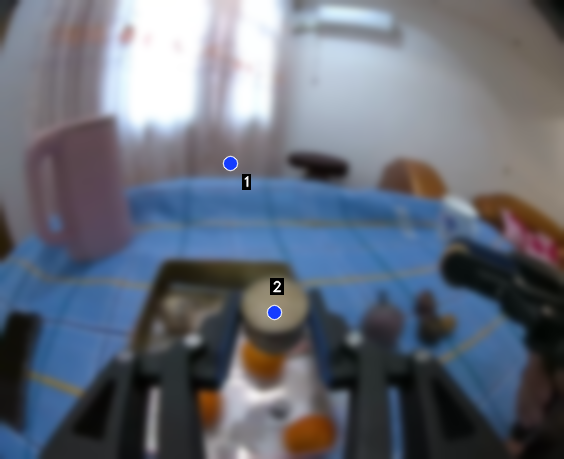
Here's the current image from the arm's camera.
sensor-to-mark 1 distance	171.7cm.
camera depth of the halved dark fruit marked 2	10.5cm.
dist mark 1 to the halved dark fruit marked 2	174.6cm.
